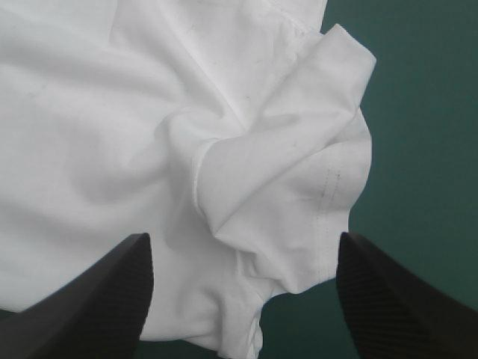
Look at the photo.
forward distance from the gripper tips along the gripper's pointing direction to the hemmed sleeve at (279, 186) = 9.2 centimeters
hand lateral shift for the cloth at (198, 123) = left 2.9 centimeters
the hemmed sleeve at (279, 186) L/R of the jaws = right
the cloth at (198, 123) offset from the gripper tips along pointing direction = 13.8 centimeters
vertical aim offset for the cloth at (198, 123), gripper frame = up 1.0 centimeters
